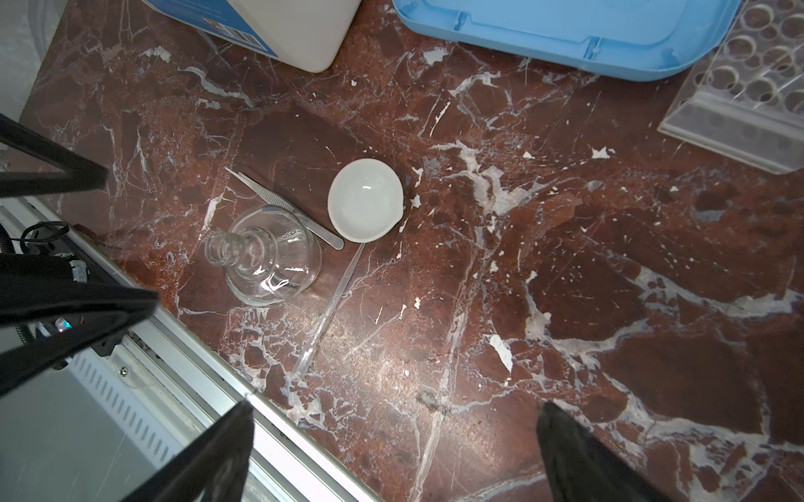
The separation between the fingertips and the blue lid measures 288 millimetres.
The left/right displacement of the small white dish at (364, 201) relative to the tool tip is 20 millimetres to the left.
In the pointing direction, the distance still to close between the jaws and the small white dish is 175 millimetres.
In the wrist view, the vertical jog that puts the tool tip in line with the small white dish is 15 millimetres up.
